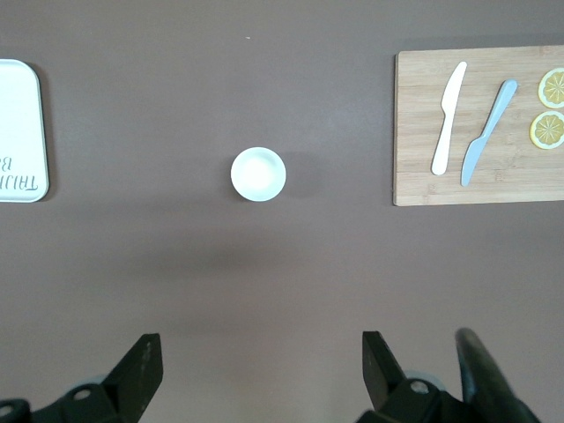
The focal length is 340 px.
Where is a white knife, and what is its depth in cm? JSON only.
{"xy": [449, 101], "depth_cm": 52.4}
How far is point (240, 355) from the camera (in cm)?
60.9
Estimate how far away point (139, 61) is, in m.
0.527
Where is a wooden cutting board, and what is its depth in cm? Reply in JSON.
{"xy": [515, 171], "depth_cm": 54.5}
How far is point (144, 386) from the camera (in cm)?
13.2
